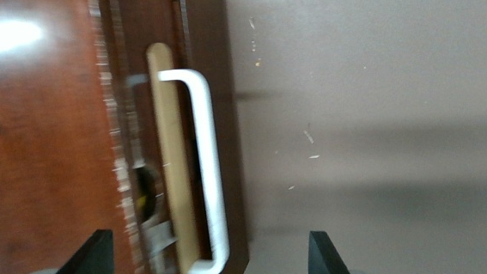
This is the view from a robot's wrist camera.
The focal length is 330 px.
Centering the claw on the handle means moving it 1.1 cm left and 6.5 cm down.
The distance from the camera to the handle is 25.5 cm.
